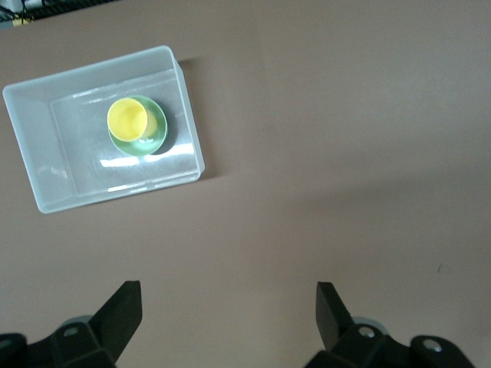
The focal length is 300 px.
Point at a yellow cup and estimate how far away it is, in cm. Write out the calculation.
Position in the image: (132, 123)
Edge pixels: (112, 104), (147, 139)
Apparent span = √((147 - 112)² + (139 - 104)²) = 49 px
Real span ≈ 8.7 cm
Depth = focal length × real span / apparent span = 300 × 8.7 / 49 = 53.3 cm
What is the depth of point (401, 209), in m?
0.627
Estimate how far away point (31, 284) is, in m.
0.684
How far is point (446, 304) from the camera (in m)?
0.650
